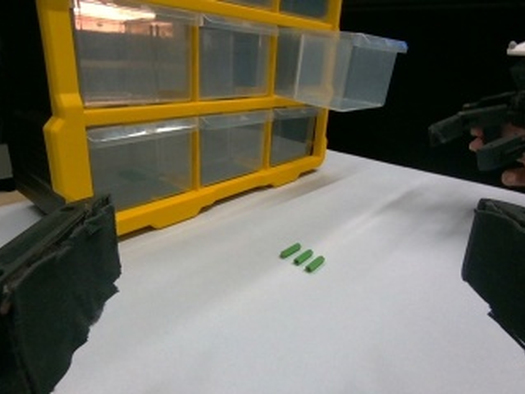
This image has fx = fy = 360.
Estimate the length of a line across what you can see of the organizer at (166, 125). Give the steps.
Actual size ≈ 40.2 cm
Edges: (9, 117), (327, 117)
Size in pixels = 327 − 9 = 318 px
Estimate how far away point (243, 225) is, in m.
0.379
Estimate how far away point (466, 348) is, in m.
0.232
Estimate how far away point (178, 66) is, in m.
0.337
